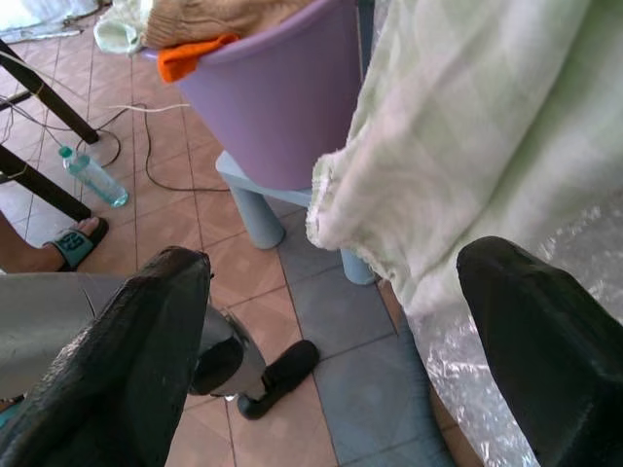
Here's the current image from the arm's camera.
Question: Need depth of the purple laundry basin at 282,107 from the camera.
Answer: It's 19.9 inches away.

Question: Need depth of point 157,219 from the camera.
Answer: It's 44.6 inches away.

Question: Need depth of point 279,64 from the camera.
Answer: It's 17.4 inches away.

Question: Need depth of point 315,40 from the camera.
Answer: It's 17.6 inches away.

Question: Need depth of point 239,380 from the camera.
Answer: It's 20.0 inches away.

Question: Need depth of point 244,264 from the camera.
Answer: It's 38.7 inches away.

